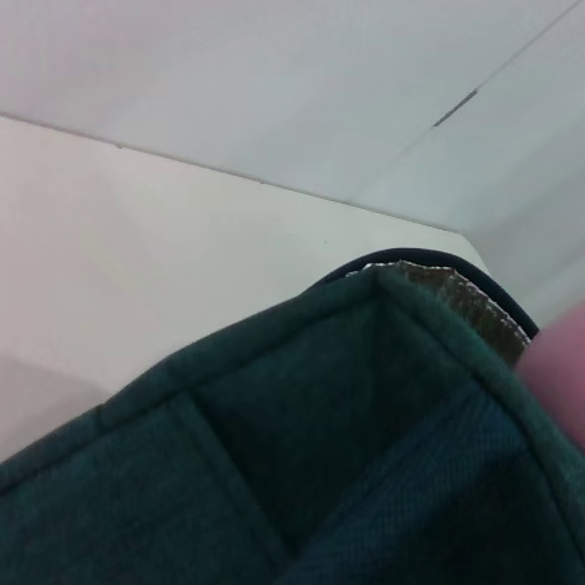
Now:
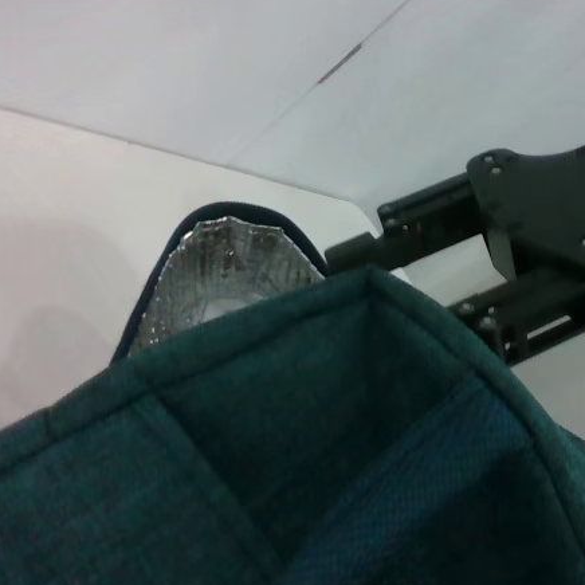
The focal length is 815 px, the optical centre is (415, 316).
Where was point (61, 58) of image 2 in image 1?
[207, 111]
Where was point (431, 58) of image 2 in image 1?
[543, 101]
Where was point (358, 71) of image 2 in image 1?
[472, 115]
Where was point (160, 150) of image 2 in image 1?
[287, 189]
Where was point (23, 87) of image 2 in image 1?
[174, 136]
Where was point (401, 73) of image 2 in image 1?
[513, 115]
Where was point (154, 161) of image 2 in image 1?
[282, 199]
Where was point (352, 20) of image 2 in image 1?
[469, 70]
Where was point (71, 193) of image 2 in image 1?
[211, 232]
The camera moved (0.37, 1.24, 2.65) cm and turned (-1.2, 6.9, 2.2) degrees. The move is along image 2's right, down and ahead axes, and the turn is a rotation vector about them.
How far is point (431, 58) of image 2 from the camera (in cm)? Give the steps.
Same point in image 1: (543, 101)
Lens distortion: small
Corrected for the turn = (543, 101) rotated by (1.2, -6.9, -2.2) degrees = (436, 82)
Parallax in y = 82 - 58 = 24 px
Pixels from centre = 82 - 316 = -234 px
Depth = (focal length · move down - pixels from centre · move ahead) / parallax = (815 · 1.24 - (-234) · 2.65) / 24 = (1010.6 - (-620.1)) / 24 = 1630.7 / 24 = 67.9 cm
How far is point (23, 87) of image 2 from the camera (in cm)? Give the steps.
Same point in image 1: (174, 136)
Lens distortion: small
Corrected for the turn = (174, 136) rotated by (1.2, -6.9, -2.2) degrees = (54, 121)
Parallax in y = 121 - 87 = 34 px
Pixels from centre = 121 - 316 = -195 px
Depth = (focal length · move down - pixels from centre · move ahead) / parallax = (815 · 1.24 - (-195) · 2.65) / 34 = (1010.6 - (-516.75)) / 34 = 1527.35 / 34 = 44.9 cm
